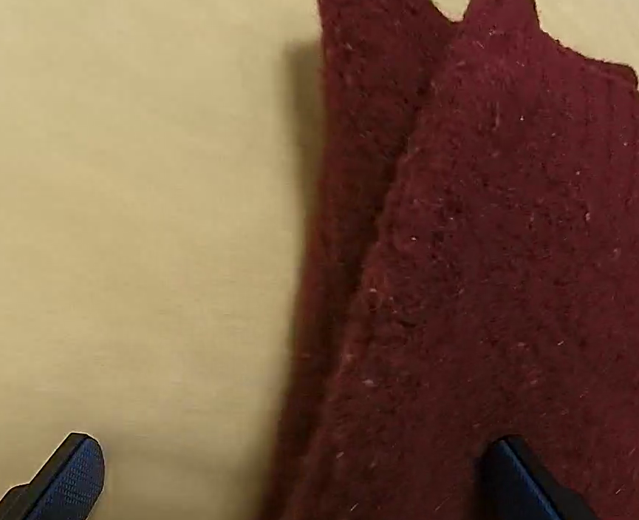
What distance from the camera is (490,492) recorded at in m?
0.099

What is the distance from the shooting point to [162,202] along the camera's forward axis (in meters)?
0.126

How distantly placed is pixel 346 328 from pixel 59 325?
7.5cm

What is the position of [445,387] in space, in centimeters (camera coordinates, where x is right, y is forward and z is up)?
(3.1, 10.5, -3.0)

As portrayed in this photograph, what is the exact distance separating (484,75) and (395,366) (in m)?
0.093

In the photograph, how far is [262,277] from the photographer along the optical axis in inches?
4.95

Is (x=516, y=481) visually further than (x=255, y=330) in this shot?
No

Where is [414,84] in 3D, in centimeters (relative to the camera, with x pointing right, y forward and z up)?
(2.8, 12.7, 5.2)

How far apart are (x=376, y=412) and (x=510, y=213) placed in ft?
0.225

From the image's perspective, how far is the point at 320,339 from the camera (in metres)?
0.115

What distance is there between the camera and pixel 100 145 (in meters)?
0.127

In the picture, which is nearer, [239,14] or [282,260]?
[282,260]

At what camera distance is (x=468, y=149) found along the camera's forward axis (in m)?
0.122

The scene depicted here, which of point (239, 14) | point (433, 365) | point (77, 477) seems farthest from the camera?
point (239, 14)

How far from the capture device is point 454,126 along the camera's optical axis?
0.401ft

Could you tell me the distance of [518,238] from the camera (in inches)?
4.81

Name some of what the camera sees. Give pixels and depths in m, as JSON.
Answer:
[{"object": "sweater", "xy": [547, 279], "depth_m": 0.122}]

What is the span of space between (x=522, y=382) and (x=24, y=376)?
134mm
